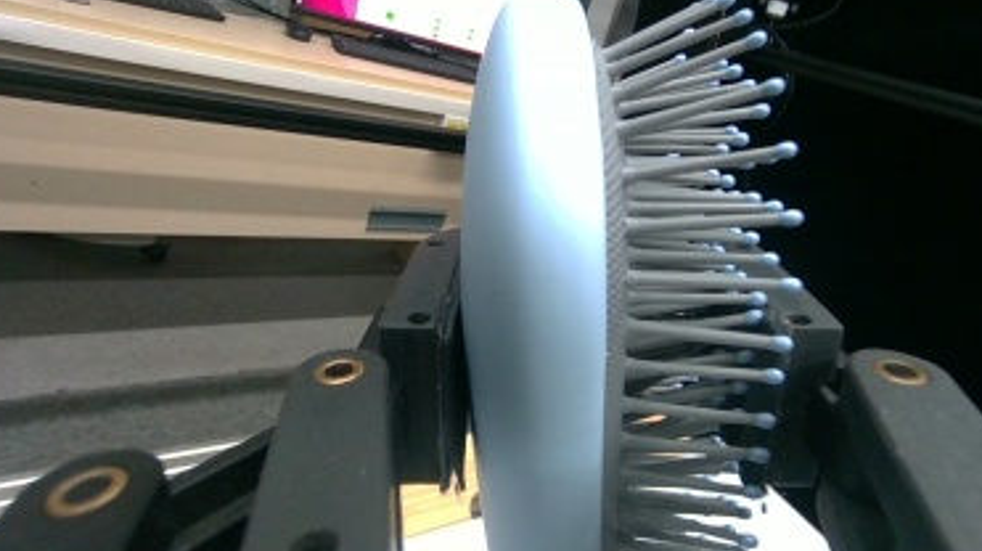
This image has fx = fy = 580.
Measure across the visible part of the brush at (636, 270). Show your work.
Physical size ≈ 4.4 cm
Edges: (461, 270), (745, 270)
Size in pixels = 745 − 461 = 284 px
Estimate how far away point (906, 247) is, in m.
1.09
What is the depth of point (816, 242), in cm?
125.2
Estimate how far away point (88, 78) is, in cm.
75.3
